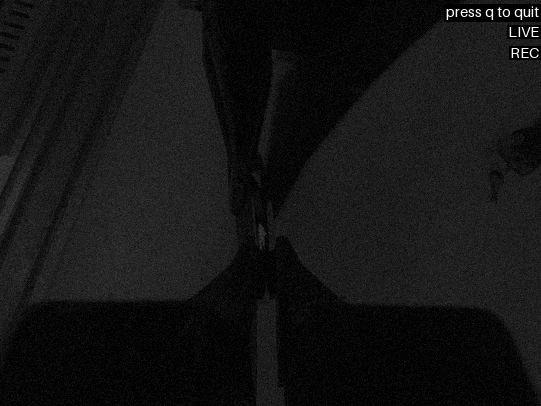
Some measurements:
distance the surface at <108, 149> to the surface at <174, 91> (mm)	77
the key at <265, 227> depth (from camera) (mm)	135
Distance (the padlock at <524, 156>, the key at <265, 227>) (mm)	304
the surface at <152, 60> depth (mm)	299
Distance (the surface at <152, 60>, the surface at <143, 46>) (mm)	18
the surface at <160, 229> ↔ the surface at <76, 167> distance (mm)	89
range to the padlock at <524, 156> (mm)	309
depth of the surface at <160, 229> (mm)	274
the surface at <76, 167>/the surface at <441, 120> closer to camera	surface at <76, 167>
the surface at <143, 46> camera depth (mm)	302
